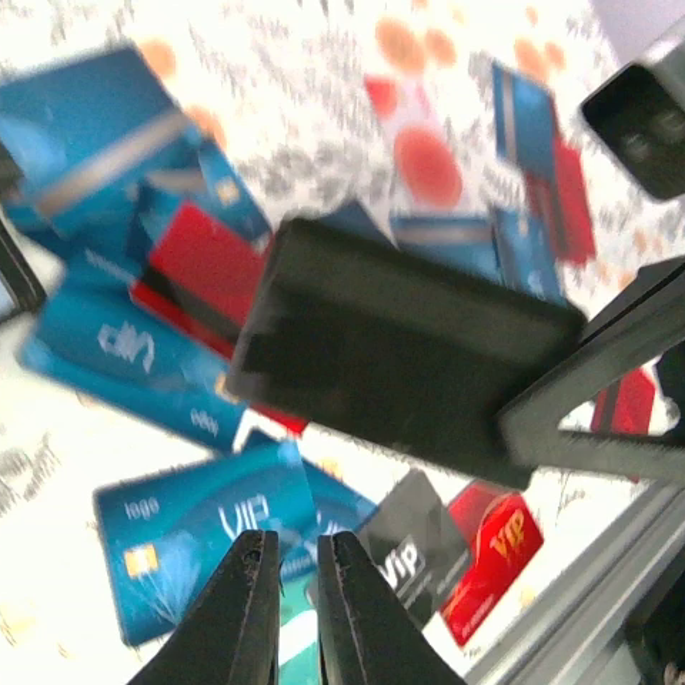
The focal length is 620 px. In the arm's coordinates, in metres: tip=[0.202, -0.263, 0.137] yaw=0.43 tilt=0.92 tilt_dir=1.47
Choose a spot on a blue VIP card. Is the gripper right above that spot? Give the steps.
Blue VIP card: pixel (174, 514)
Going straight down, the gripper lands at: (77, 558)
Offset right in the image ≈ 0.033 m
Offset up in the image ≈ 0.015 m
Image right, in the arm's axes = (cos(yaw), sin(yaw)) = (cos(0.43), sin(0.43)) = (0.909, 0.417)
Image up, in the arm's axes = (-sin(yaw), cos(yaw)) = (-0.417, 0.909)
Move = offset right × image right + offset up × image up = 0.033 × (0.909, 0.417) + 0.015 × (-0.417, 0.909) = (0.024, 0.027) m
Goal = tip + move = (0.202, -0.263) + (0.024, 0.027) = (0.226, -0.236) m
Length of the move = √(0.024² + 0.027²) = 0.036 m
Lined up (within 0.02 m)? 0.036 ≥ 0.02, so no
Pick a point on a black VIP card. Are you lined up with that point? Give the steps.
Black VIP card: pixel (410, 535)
Going straight down, the gripper lands at: (77, 558)
Offset right in the image ≈ 0.147 m
Offset up in the image ≈ 0.008 m
Image right, in the arm's axes = (cos(yaw), sin(yaw)) = (cos(0.43), sin(0.43)) = (0.909, 0.417)
Image up, in the arm's axes = (-sin(yaw), cos(yaw)) = (-0.417, 0.909)
Move = offset right × image right + offset up × image up = 0.147 × (0.909, 0.417) + 0.008 × (-0.417, 0.909) = (0.130, 0.069) m
Goal = tip + move = (0.202, -0.263) + (0.130, 0.069) = (0.332, -0.194) m
Length of the move = √(0.130² + 0.069²) = 0.147 m
Lined up (within 0.02 m)? 0.147 ≥ 0.02, so no
